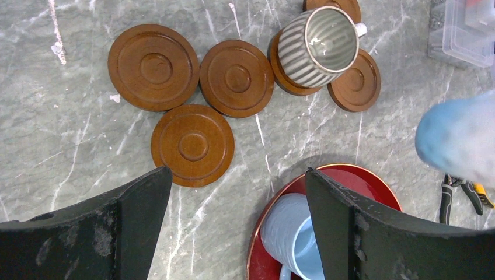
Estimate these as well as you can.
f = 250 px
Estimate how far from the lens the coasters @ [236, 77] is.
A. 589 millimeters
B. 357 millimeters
B.
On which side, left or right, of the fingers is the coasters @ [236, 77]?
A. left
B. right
A.
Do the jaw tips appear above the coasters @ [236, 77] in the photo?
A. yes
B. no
B.
